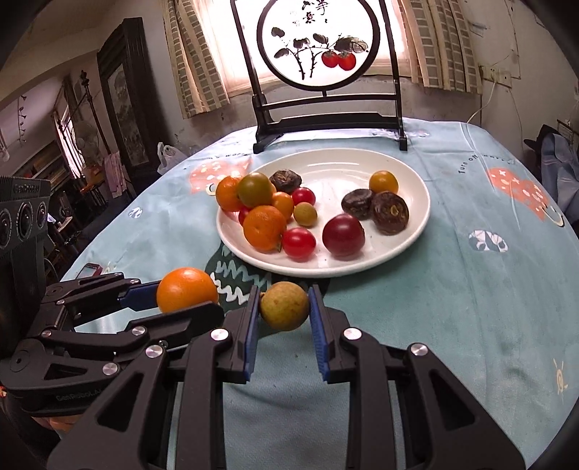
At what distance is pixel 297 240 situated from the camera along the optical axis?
0.669 feet

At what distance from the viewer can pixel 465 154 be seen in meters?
0.306

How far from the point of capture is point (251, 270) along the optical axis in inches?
8.93

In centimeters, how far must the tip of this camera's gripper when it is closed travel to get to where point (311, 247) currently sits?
8.2

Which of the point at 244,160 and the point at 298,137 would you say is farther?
the point at 298,137

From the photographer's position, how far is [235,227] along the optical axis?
10.43 inches

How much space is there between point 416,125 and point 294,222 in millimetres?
505

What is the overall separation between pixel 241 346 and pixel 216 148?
66.0 centimetres

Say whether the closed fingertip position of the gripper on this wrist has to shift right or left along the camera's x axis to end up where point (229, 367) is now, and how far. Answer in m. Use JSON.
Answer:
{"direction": "left", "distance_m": 0.021}

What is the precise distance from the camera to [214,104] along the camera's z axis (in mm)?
1075

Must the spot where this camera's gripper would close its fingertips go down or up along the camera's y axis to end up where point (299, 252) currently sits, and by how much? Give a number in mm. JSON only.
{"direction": "up", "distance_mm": 21}

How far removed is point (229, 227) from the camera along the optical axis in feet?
0.835

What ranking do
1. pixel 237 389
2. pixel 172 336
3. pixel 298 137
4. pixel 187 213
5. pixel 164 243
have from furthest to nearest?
1. pixel 298 137
2. pixel 187 213
3. pixel 164 243
4. pixel 237 389
5. pixel 172 336

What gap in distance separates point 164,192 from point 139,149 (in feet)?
4.621

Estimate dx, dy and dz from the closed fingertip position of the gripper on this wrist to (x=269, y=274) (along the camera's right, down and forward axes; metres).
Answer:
(-0.019, 0.001, 0.088)

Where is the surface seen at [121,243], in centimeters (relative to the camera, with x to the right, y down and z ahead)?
(-31.4, 1.5, 33.6)

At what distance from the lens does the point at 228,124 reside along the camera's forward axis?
1.252 metres

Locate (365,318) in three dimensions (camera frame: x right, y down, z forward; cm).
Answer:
(6.2, 6.5, 15.9)

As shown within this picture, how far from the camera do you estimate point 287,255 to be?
0.696 feet

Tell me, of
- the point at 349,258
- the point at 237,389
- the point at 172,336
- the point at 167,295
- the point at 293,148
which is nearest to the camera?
the point at 172,336

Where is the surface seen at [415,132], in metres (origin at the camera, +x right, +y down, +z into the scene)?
(0.330, -0.267, 0.455)

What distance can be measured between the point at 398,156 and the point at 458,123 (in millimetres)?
343

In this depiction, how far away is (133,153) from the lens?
1422 mm

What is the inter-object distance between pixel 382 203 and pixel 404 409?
19.0 centimetres

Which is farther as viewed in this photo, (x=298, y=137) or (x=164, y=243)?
(x=298, y=137)

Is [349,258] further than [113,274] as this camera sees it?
Yes

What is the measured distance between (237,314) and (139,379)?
0.054 m
